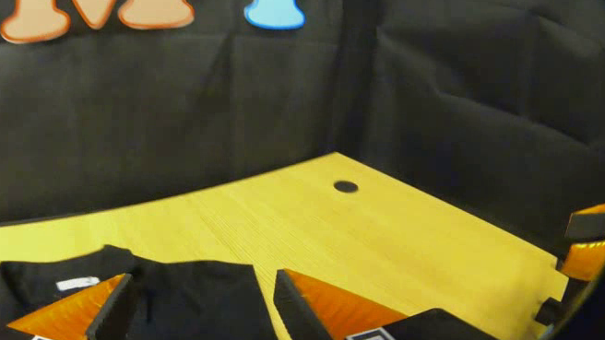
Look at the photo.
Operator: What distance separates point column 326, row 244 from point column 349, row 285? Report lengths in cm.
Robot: 9.4
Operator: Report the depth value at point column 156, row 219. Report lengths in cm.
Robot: 41.9
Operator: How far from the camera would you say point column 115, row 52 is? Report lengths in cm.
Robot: 34.6
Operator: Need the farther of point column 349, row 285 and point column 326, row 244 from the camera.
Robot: point column 326, row 244
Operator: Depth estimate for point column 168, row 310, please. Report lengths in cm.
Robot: 25.7
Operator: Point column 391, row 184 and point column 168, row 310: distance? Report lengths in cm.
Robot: 55.5
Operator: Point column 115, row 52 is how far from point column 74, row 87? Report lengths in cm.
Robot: 9.4
